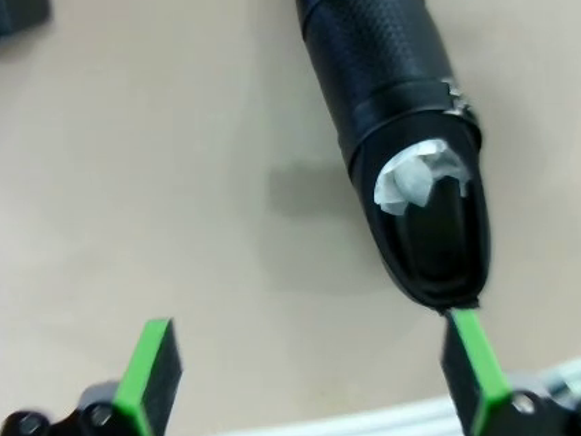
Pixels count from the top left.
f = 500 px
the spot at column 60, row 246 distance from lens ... 40.1 centimetres
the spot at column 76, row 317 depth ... 41.7 centimetres
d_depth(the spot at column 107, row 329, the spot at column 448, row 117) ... 15.8 centimetres
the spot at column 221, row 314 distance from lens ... 39.7 centimetres
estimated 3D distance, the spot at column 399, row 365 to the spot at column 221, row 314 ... 15.1 centimetres
